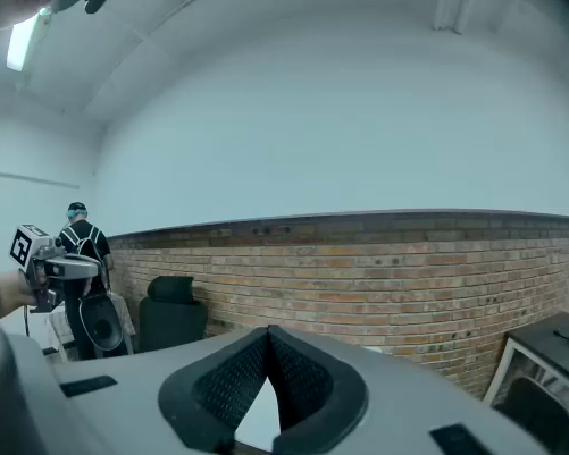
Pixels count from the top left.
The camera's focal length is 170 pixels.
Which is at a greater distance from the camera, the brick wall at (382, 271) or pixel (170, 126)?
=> pixel (170, 126)
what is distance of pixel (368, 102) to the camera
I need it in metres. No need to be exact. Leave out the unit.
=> 0.71
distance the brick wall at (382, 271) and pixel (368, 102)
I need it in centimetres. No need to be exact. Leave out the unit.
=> 82
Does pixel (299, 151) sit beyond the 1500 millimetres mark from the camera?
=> nope
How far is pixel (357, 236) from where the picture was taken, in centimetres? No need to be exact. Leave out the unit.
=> 82
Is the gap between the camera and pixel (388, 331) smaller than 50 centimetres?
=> nope
